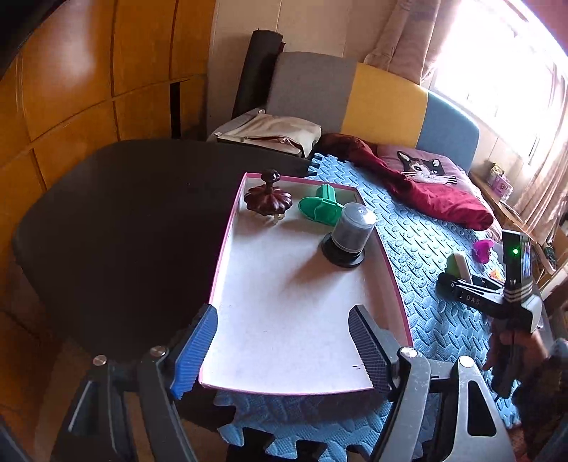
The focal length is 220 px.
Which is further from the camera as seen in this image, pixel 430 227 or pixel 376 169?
pixel 376 169

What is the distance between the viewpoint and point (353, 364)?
180mm

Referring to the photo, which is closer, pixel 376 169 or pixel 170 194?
pixel 170 194

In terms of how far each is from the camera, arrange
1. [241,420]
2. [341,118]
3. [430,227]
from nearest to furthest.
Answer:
1. [241,420]
2. [430,227]
3. [341,118]

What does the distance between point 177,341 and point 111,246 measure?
283 millimetres

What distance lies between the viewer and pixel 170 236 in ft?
0.930

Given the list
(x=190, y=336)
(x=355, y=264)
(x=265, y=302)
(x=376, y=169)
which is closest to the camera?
(x=190, y=336)

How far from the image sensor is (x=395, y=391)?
0.058 meters

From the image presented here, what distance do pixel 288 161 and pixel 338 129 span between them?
0.602 m

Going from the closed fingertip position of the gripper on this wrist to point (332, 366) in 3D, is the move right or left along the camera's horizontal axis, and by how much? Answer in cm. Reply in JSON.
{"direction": "right", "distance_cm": 4.8}

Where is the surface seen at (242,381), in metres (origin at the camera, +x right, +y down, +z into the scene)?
(-0.034, 0.114, 0.159)

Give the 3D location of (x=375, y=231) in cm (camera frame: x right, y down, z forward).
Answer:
(12.6, -2.3, 27.6)

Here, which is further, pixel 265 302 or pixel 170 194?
pixel 170 194

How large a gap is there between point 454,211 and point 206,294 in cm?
52.9

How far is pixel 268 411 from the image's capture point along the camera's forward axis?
14.7 centimetres

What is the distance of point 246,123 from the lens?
72.5 cm

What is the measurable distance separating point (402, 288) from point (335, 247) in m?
0.110

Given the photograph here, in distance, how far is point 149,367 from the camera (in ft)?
0.199

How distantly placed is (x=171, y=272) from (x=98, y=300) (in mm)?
115

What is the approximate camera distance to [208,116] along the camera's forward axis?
122.3 cm

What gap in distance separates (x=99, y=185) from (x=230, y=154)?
13.18 inches

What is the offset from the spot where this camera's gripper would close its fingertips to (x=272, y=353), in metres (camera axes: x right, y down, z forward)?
(-0.008, 0.060, 0.051)

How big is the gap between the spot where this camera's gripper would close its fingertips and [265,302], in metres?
0.089

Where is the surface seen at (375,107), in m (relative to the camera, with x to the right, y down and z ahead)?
(0.430, -0.650, 0.786)

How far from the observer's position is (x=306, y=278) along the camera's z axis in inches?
9.58

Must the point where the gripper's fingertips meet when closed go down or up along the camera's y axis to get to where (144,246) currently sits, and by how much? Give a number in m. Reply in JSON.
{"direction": "up", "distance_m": 0.037}

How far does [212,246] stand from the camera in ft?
0.921
